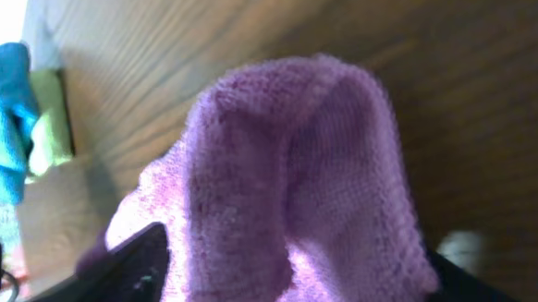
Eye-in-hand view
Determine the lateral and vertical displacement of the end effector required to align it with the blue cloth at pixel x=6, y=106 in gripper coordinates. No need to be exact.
left 0.26 m, then down 0.03 m
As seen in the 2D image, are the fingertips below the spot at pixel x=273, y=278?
no
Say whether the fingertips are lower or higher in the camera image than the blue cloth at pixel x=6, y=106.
lower
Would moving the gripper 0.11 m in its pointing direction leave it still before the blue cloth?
yes
